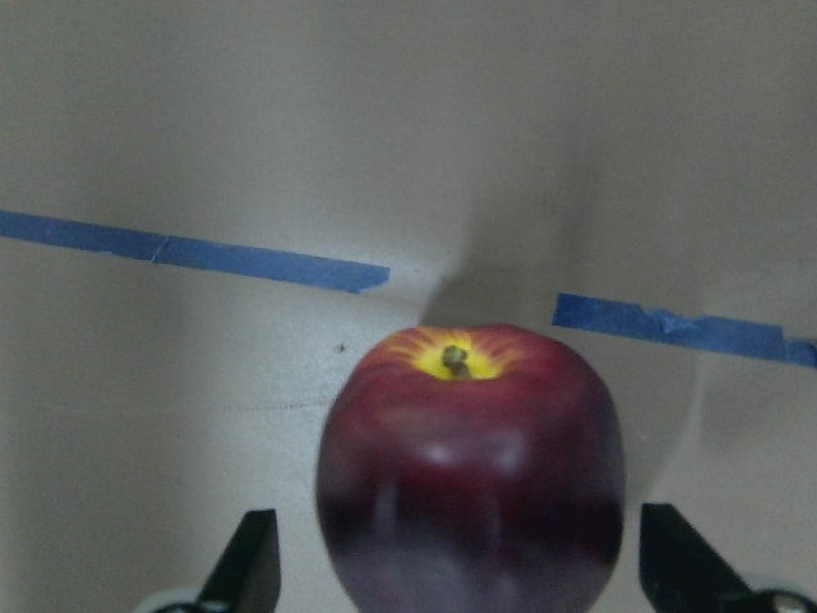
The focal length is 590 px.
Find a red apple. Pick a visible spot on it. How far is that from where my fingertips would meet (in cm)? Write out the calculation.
Where the fingertips would meet: at (454, 520), depth: about 16.0 cm
Red apple: at (472, 465), depth: about 12.3 cm
Ahead = object depth - fingertip depth = 12.3 - 16.0 = -3.7 cm
Right of the fingertips: about 0.1 cm
Down from the fingertips: about -2.5 cm
Distance = sqrt(ahead^2 + right^2 + down^2) = sqrt((-3.7)^2 + 0.1^2 + (-2.5)^2) = 4.5 cm
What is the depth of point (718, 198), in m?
0.15
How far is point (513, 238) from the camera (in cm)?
17.0
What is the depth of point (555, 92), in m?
0.16
